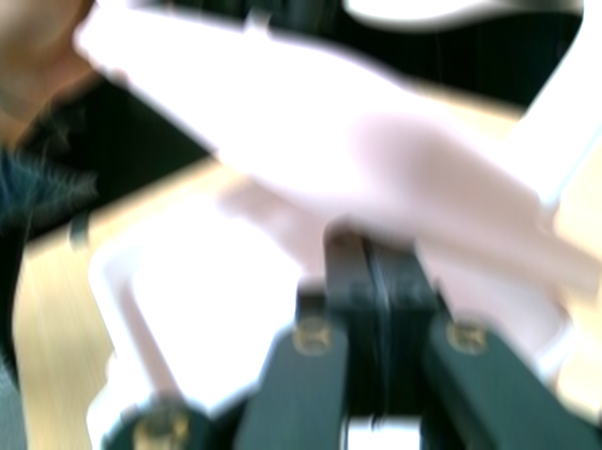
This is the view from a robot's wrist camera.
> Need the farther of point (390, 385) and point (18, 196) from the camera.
point (18, 196)
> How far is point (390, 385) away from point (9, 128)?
about 0.269 meters
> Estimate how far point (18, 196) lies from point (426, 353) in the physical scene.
about 0.283 meters
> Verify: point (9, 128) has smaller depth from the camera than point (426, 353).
nope
